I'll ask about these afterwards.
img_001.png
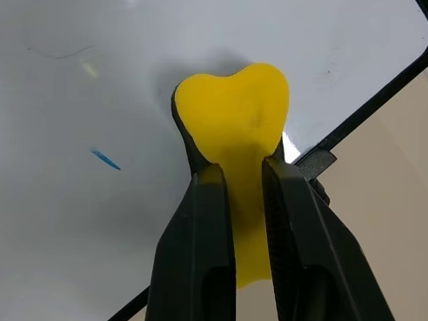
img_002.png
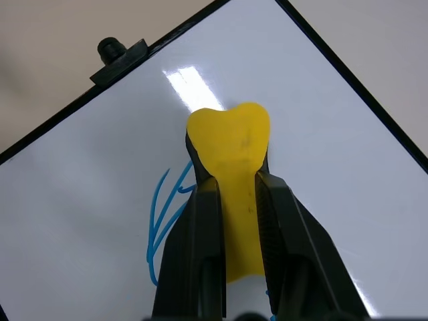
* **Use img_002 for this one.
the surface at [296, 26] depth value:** 13.3cm
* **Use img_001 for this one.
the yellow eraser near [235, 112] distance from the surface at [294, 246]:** 4.9cm
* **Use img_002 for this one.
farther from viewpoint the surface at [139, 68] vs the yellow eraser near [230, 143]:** The surface at [139, 68]
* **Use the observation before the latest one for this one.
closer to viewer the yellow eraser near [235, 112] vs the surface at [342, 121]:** The yellow eraser near [235, 112]
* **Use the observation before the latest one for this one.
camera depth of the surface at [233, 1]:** 12.1cm
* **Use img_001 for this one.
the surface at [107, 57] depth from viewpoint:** 12.0cm
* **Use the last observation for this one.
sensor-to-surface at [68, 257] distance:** 12.2cm
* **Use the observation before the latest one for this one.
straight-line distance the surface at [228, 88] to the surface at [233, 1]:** 3.9cm
